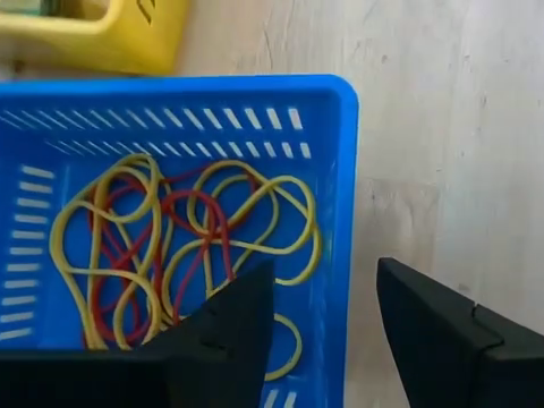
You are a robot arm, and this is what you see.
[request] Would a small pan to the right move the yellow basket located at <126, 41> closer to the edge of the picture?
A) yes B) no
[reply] A
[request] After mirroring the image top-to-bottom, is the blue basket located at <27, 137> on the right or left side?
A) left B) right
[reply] A
